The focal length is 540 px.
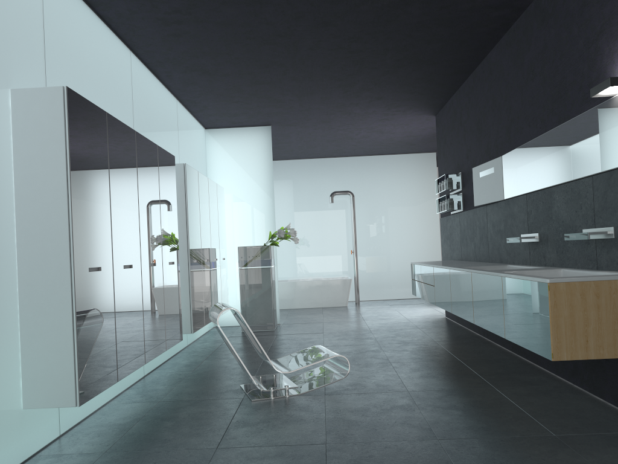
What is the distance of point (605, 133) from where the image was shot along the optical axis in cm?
414

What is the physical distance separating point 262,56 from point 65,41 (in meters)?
2.61

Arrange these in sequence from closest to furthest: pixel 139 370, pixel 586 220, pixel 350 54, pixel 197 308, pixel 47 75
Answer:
pixel 47 75 → pixel 586 220 → pixel 139 370 → pixel 350 54 → pixel 197 308

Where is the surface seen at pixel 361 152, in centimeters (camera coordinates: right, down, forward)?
(132, -230, 1352)

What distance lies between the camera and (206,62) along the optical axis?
6743 mm

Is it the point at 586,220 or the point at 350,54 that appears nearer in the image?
the point at 586,220

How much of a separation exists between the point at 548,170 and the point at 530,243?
910mm

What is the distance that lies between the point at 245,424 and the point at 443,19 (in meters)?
4.59

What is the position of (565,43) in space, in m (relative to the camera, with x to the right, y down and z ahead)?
(2.30, -1.79, 4.79)

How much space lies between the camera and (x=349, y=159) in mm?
13975

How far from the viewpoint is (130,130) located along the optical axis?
4.93m

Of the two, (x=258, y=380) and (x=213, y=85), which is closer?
(x=258, y=380)

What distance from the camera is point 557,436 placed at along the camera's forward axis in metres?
3.68

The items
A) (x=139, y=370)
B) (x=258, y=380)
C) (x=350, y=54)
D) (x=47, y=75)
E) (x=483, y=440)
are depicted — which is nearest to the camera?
(x=483, y=440)

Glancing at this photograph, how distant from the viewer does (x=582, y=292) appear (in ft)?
11.9

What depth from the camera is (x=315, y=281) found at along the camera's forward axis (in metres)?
12.8

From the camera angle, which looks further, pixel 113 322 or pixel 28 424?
pixel 113 322

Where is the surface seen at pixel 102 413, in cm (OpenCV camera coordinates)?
(-183, 151, 475)

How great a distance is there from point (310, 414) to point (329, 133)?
7711mm

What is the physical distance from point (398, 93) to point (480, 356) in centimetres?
434

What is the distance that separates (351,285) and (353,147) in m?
3.58

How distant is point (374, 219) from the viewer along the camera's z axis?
13.9m

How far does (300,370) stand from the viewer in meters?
6.10
